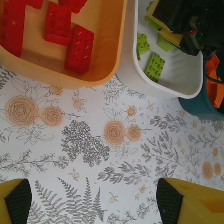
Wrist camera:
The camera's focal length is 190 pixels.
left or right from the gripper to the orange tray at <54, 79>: Left
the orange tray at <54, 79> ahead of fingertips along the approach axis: 14.4 cm
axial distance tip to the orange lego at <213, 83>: 33.7 cm
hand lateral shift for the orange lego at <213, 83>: 26.7 cm right
